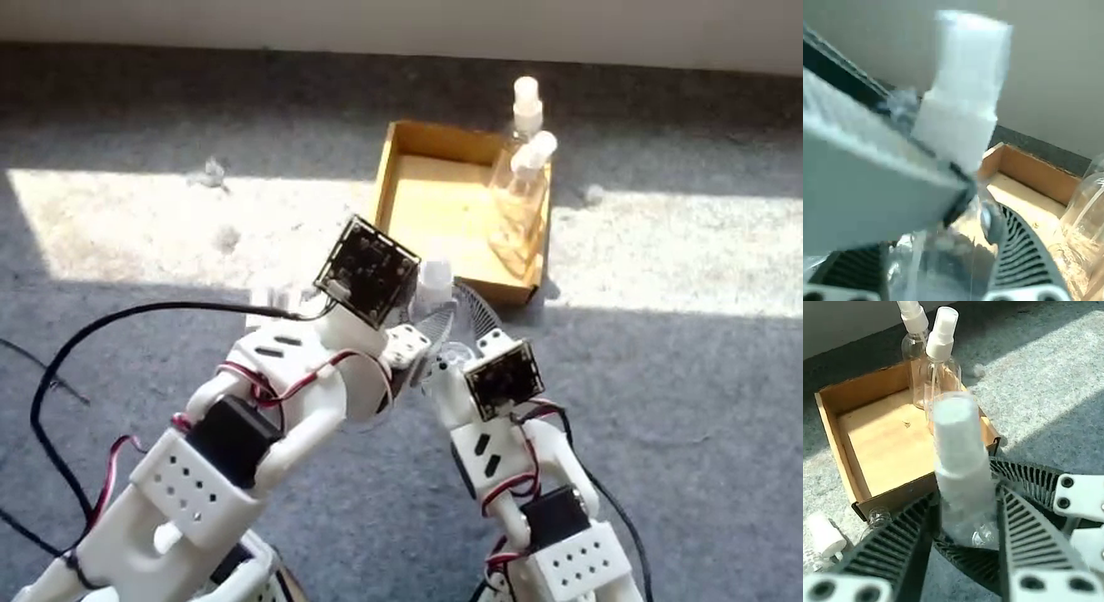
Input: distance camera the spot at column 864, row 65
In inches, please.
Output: Approximately 22.4 inches.
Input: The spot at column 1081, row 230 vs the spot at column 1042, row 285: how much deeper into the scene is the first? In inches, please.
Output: Approximately 7.1 inches.
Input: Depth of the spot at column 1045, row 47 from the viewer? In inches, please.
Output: Approximately 15.9 inches.
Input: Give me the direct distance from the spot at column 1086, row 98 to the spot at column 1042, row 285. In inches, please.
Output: Approximately 15.2 inches.
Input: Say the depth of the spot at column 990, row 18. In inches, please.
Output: Approximately 16.6 inches.
